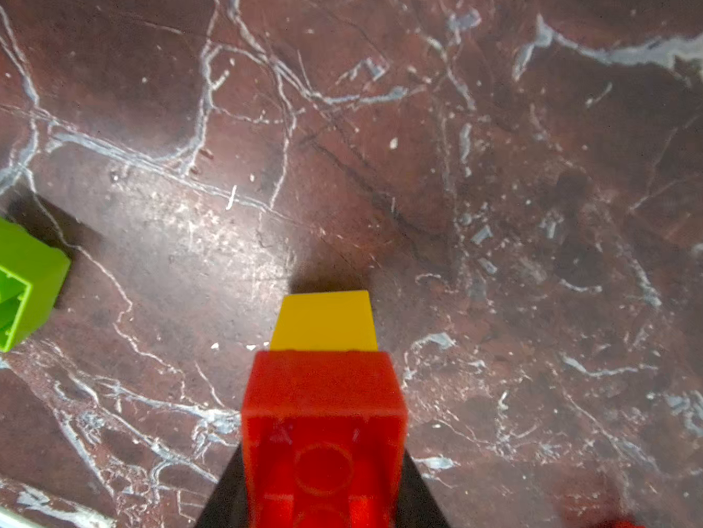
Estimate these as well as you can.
closest to cam between the red brick located at (325, 458) and pixel (240, 250)? Answer: the red brick located at (325, 458)
Tell me the distance between the camera and pixel (48, 303). Answer in cm. No need to be exact. Answer: 12 centimeters
Where along the depth axis is the yellow brick located at (325, 323), counting from the camera? Answer in cm. No need to be exact. Answer: 11 centimeters
How much distance separates the camera from pixel (332, 490)? Answer in cm. No need to be exact. Answer: 7 centimeters
Pixel (135, 508) — depth? Answer in cm. No need to be exact. Answer: 18 centimeters
Which one's further back, pixel (84, 121) or pixel (216, 316)? Answer: pixel (216, 316)
how far apart the yellow brick located at (325, 323) and pixel (135, 508)
Answer in cm. No need to be exact. Answer: 16 centimeters
distance from camera to pixel (657, 229)? Answer in cm. No need to be exact. Answer: 13 centimeters
